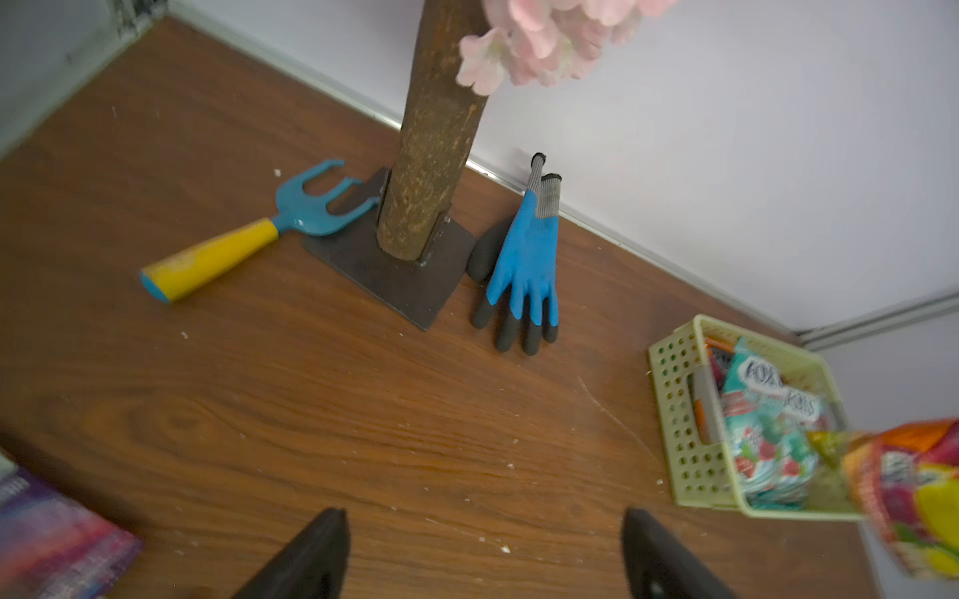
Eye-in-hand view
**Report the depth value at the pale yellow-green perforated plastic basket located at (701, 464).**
37.5 cm

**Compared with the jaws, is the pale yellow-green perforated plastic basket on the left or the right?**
right

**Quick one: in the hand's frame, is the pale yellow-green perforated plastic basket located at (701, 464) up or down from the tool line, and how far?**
21.0 cm down

